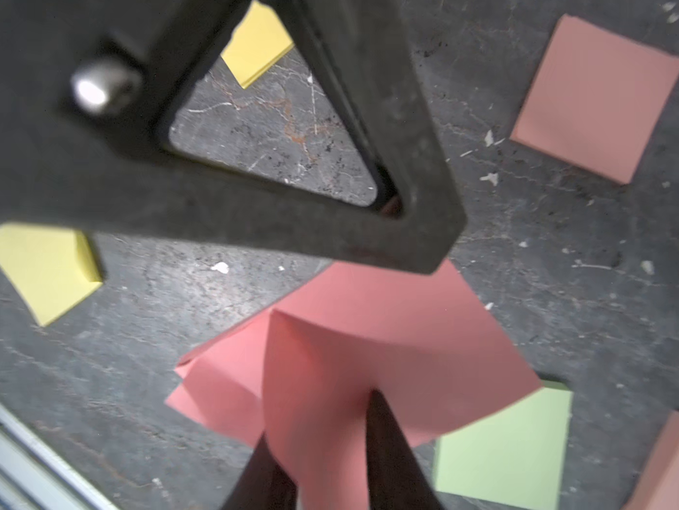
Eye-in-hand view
The width across the pink page at 605,80 works out to 7.8 centimetres.
Measured from the camera, the pink page at 605,80 is 20.7 centimetres away.
